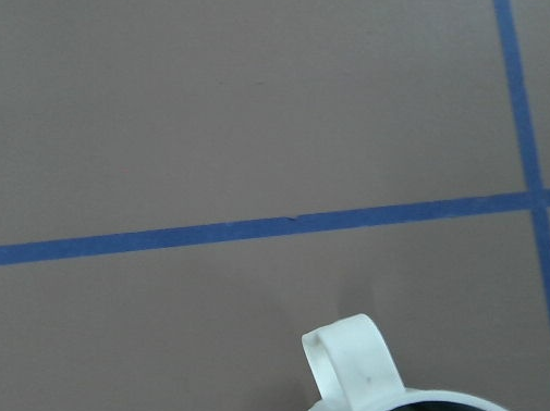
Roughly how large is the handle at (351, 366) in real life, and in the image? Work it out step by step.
True size ~ 3.1 cm
Edge pixels: (334, 323), (367, 403)
Apparent size = sqrt((367 - 334)**2 + (403 - 323)**2) = 87 px
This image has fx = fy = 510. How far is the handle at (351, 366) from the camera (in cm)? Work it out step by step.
Distance = focal length * true size / apparent size = 510 * 3.1 / 87 = 18.2 cm
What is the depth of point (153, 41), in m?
0.276
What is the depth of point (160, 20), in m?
0.278
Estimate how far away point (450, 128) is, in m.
0.279
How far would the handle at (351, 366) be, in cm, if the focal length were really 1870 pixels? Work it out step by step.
Distance = focal length * true size / apparent size = 1870 * 3.1 / 87 = 66.6 cm
